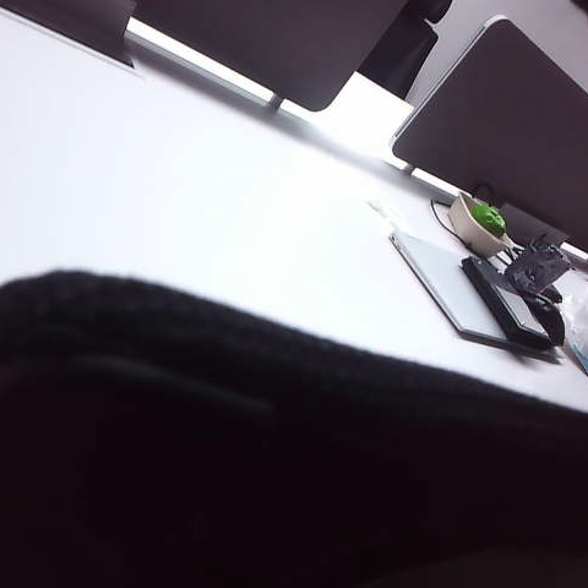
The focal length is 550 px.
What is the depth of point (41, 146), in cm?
52.4
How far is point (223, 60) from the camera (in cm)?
100.2
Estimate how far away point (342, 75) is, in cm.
110.2
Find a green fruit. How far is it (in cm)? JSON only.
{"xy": [485, 214], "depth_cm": 120.4}
